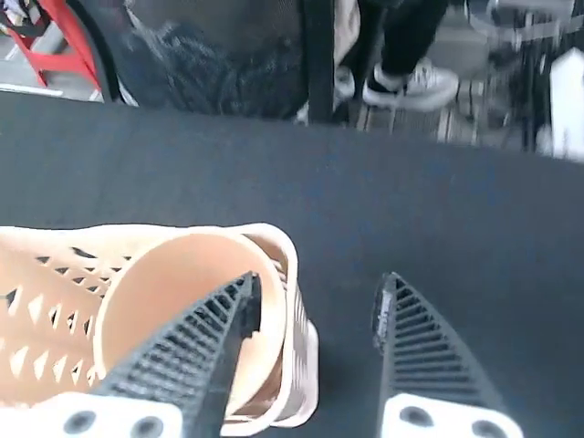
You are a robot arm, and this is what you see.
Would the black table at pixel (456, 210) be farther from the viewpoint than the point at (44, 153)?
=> no
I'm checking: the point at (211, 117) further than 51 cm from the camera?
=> no
